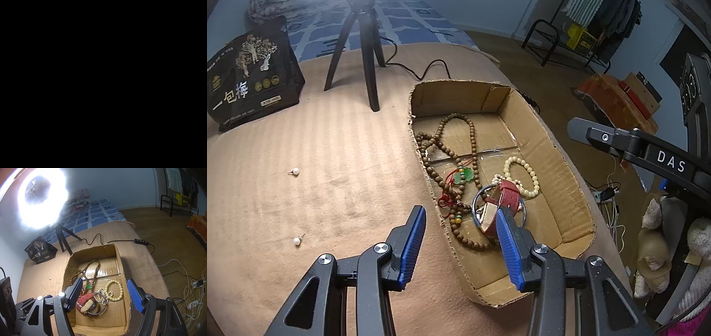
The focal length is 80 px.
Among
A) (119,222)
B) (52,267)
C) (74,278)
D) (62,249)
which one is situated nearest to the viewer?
(74,278)

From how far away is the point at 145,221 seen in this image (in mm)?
983

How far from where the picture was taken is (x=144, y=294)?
7.6 cm

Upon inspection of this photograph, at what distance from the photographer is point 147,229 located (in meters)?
0.867

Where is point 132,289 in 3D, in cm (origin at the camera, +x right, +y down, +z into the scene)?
(3.6, 4.2, 9.3)

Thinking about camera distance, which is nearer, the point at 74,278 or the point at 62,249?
the point at 74,278

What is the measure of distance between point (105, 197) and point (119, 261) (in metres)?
1.479

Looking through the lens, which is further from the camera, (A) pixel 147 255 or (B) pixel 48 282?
(B) pixel 48 282

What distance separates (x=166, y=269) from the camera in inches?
19.73

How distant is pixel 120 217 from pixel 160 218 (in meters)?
1.003

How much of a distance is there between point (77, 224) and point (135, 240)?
1.753 ft

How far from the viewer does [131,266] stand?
266 mm

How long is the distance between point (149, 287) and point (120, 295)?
95mm

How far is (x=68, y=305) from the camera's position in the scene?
0.211ft

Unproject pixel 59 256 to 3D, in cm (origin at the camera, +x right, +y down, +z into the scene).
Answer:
(-25.9, -1.0, 41.0)

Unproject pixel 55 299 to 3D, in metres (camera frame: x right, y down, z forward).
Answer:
(-0.050, 0.043, 0.063)

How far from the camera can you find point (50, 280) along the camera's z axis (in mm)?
315

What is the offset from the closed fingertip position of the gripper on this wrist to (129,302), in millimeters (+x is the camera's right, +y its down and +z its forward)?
(53, 61, 18)

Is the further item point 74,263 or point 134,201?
point 134,201

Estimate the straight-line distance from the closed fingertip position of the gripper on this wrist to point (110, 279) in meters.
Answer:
0.125

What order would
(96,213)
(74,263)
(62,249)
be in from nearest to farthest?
(74,263), (62,249), (96,213)

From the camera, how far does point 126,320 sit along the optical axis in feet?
0.515

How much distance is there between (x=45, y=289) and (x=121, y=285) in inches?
13.88

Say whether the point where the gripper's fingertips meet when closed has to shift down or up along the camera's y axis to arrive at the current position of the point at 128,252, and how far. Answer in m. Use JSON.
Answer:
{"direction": "up", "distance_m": 0.057}

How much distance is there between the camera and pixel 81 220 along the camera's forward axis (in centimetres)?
69.3

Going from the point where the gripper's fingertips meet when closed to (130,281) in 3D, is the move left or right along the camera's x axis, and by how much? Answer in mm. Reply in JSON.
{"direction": "right", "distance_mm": 35}

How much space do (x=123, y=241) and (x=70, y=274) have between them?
0.263 metres
